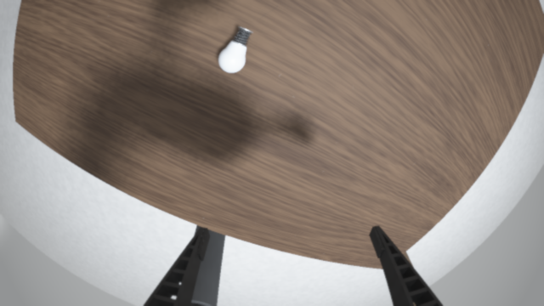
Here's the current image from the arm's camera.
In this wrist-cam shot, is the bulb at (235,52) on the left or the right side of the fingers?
left
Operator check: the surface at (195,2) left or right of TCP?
left
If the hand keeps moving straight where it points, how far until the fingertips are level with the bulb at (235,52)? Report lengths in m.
0.068 metres
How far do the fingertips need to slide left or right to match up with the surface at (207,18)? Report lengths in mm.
61 millimetres left
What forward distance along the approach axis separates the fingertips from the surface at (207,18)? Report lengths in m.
0.083 metres
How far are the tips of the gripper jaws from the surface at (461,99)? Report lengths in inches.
9.3 inches
